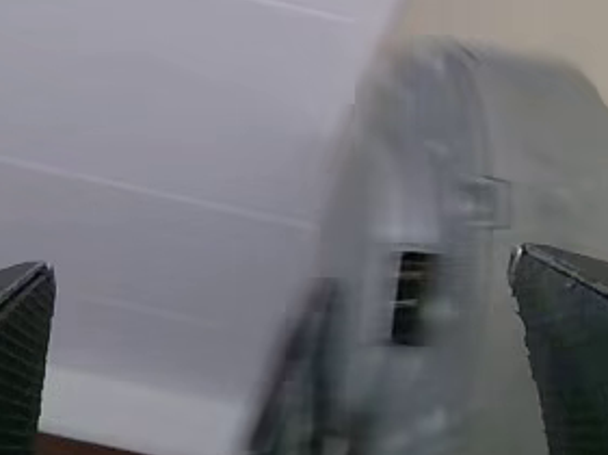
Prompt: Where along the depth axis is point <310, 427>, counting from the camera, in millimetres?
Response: It's about 167 millimeters away.

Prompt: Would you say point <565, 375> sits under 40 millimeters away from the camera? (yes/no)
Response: No.

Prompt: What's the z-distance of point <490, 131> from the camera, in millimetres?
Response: 129 millimeters from the camera.

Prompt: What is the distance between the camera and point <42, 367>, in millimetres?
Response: 97 millimeters, roughly.

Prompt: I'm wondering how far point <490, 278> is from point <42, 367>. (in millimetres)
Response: 63 millimeters

